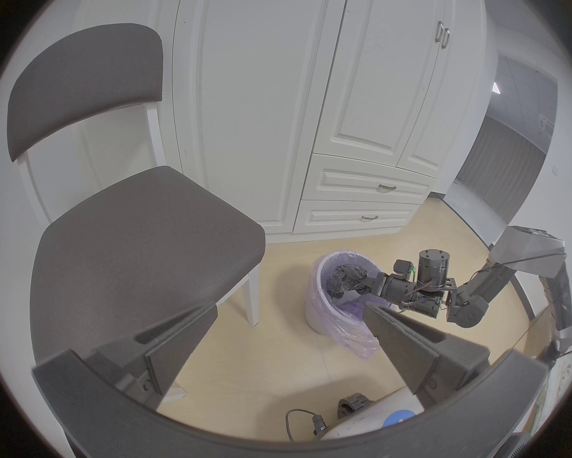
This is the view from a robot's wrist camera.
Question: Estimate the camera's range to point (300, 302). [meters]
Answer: 0.579 m from the camera.

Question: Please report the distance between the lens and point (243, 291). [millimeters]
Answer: Roughly 316 mm from the viewpoint.

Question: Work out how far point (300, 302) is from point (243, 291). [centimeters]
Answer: Just about 33.4 cm.

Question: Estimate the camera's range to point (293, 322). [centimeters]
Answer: Point (293, 322) sits about 52.2 cm away.

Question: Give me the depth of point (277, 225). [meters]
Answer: 0.680 m or so.

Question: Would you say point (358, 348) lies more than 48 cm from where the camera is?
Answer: no

